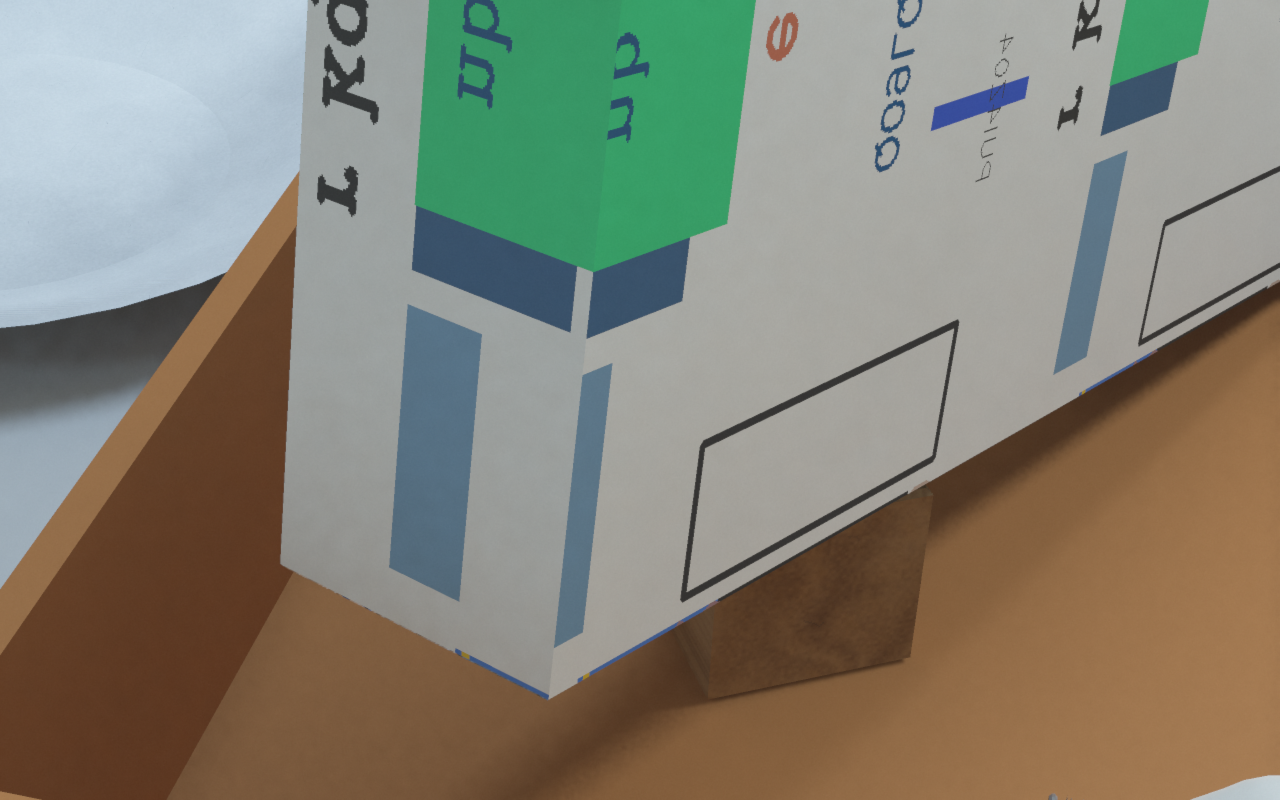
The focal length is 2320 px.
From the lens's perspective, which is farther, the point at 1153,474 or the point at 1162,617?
the point at 1153,474

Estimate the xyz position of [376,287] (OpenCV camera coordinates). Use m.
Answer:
(-0.036, -0.016, 0.320)

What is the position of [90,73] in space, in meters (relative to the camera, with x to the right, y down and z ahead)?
(-0.145, -0.086, 0.613)

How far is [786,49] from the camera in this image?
316mm

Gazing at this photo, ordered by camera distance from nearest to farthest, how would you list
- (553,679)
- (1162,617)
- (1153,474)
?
1. (553,679)
2. (1162,617)
3. (1153,474)

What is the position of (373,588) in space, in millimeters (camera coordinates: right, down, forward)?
(-39, 27, 337)

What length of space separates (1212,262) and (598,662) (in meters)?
0.203

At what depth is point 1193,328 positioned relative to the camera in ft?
1.575

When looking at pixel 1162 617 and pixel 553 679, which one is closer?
pixel 553 679

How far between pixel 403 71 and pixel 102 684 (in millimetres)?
117

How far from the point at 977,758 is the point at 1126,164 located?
11.1 centimetres

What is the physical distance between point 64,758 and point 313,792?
0.061 m

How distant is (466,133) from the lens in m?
0.302

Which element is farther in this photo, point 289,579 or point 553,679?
point 289,579

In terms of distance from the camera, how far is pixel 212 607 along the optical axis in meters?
0.408

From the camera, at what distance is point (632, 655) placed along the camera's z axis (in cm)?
43.5

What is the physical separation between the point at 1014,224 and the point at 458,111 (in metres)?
0.126

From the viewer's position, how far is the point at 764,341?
0.337 m

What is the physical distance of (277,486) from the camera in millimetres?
433

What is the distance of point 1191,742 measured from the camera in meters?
0.422

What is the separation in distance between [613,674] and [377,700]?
44 mm

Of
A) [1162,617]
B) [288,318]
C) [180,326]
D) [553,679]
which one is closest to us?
[553,679]

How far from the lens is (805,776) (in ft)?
1.348
